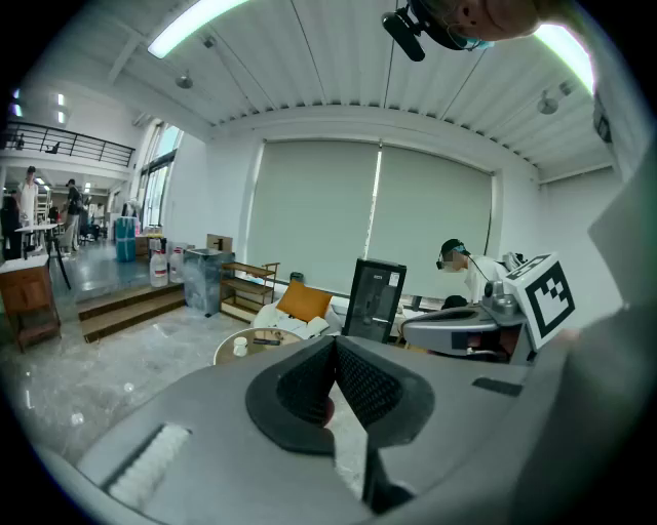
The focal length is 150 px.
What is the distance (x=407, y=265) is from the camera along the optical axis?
1.856 m

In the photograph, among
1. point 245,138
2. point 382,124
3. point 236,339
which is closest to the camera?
point 236,339

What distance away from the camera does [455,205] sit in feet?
5.368

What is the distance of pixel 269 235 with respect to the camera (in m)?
2.155

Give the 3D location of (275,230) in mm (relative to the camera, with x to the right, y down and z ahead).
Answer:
(-779, -439, 2126)

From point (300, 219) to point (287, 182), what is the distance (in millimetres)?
593

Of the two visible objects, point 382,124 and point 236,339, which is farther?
point 382,124

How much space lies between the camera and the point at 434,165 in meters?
1.618

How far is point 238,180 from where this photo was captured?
6.363 ft

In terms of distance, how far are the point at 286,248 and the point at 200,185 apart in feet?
6.628

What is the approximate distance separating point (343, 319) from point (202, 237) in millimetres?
2591

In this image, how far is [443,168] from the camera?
1597 millimetres

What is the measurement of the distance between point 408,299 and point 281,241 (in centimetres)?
192.3

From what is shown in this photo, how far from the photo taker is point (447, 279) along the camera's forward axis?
1775 millimetres

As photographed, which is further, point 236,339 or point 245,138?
point 245,138

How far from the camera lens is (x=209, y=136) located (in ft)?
6.145

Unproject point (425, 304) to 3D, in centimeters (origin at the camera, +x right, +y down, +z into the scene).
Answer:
(131.0, 59.7, 188.0)

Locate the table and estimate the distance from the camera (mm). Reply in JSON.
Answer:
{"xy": [257, 345], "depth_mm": 889}
